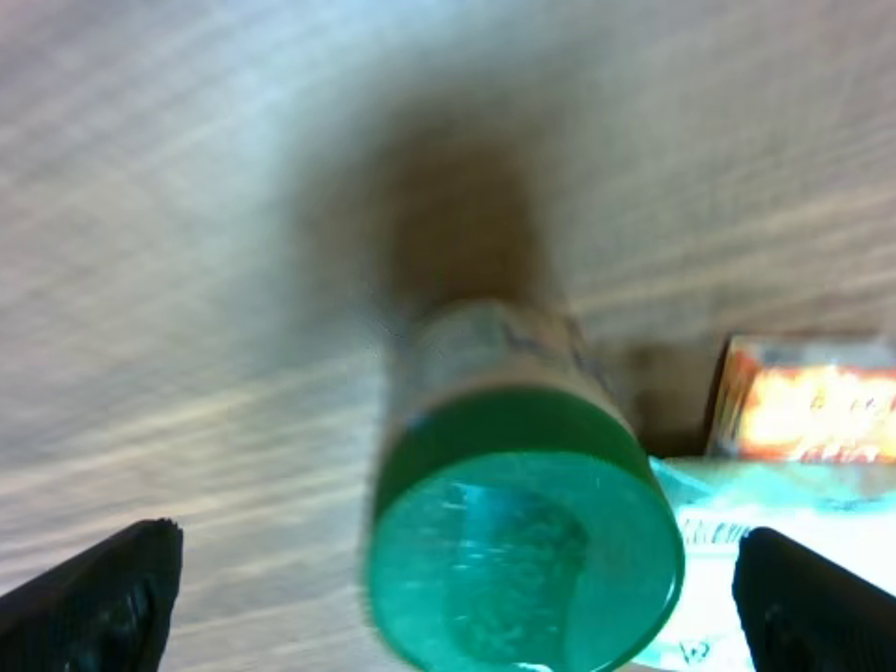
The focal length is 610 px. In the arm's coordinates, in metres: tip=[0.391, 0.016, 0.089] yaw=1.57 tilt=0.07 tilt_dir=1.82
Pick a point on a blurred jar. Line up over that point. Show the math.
Blurred jar: pixel (512, 532)
Spot straight below the gripper: (457, 520)
Offset right in the picture ≈ 0.010 m
Offset up in the picture ≈ -0.003 m
Picture right, in the arm's axes = (cos(yaw), sin(yaw)) = (cos(1.57), sin(1.57)) = (0.001, 1.000)
Picture up, in the arm's axes = (-sin(yaw), cos(yaw)) = (-1.000, 0.001)
Move = offset right × picture right + offset up × picture up = 0.010 × (0.001, 1.000) + (-0.003) × (-1.000, 0.001) = (0.003, 0.010) m
New position = tip + move = (0.391, 0.016) + (0.003, 0.010) = (0.394, 0.026) m
Distance to move = √(0.003² + 0.010²) = 0.010 m
Already lined up (within 0.02 m)? 0.010 < 0.02, so yes
